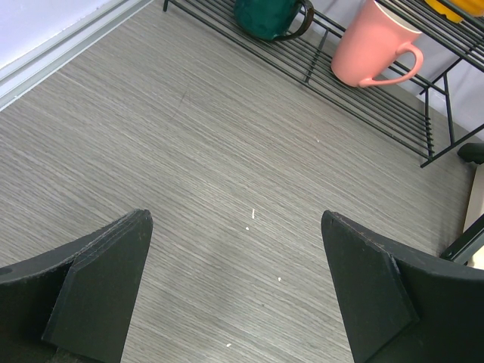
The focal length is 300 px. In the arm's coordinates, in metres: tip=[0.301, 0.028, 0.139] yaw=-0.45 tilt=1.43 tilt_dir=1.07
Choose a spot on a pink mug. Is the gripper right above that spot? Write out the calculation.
Pink mug: at (379, 35)
Going straight down, the gripper lands at: (187, 276)
Gap right in the picture ~ 0.183 m
Gap up in the picture ~ 0.271 m
Picture right, in the arm's axes = (cos(yaw), sin(yaw)) = (cos(-0.45), sin(-0.45)) = (0.900, -0.435)
Picture up, in the arm's axes = (-sin(yaw), cos(yaw)) = (0.435, 0.900)
Move = gap right * picture right + gap up * picture up = 0.183 * (0.900, -0.435) + 0.271 * (0.435, 0.900) = (0.283, 0.164) m
New position = tip + move = (0.301, 0.028) + (0.283, 0.164) = (0.584, 0.192) m
Length of the move = sqrt(0.283**2 + 0.164**2) = 0.327 m
Lined up (within 0.02 m)? 0.327 >= 0.02, so no
